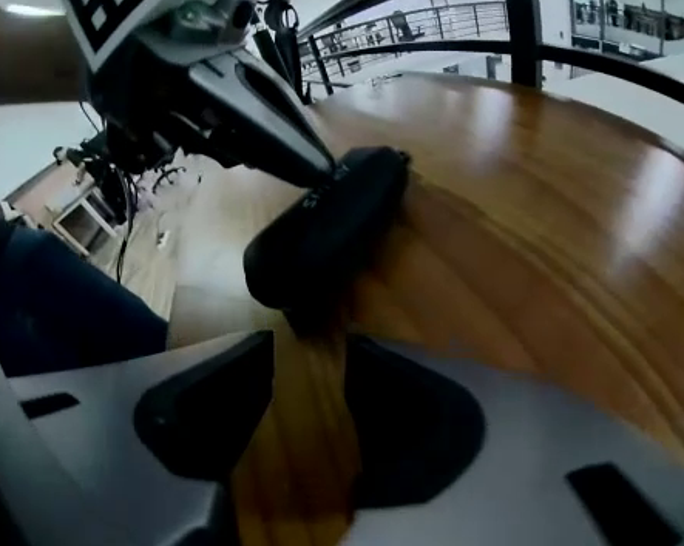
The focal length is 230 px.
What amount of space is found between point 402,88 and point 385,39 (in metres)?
5.05

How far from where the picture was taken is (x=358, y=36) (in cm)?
303.8

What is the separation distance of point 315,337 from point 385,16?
225.50 inches

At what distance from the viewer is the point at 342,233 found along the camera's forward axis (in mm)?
130

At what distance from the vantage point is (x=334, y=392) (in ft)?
0.43

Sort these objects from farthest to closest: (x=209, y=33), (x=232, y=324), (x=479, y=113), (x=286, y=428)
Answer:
(x=479, y=113) → (x=232, y=324) → (x=286, y=428) → (x=209, y=33)

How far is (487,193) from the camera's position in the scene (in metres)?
0.18

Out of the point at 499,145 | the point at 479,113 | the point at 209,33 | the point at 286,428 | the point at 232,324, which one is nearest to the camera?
the point at 209,33

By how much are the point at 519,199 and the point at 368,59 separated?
4950 mm

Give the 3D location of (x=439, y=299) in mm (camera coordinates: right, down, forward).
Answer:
(60, 18, 144)

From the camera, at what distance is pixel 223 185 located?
33.8 cm

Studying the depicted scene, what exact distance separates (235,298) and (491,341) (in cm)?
18.3

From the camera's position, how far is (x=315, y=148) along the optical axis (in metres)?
0.13

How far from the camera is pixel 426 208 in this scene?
0.614ft

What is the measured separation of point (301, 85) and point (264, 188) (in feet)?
3.79

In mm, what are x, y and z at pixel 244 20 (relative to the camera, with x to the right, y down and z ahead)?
(-53, -145, 78)

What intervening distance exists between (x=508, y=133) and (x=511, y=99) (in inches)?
5.00

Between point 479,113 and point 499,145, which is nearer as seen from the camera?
point 499,145

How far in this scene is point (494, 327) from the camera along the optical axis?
125 millimetres

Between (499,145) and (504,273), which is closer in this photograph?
(504,273)

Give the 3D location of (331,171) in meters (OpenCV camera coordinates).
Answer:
(-0.006, -0.064, 0.139)

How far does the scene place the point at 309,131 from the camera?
13.1 cm

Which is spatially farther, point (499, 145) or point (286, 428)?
point (499, 145)
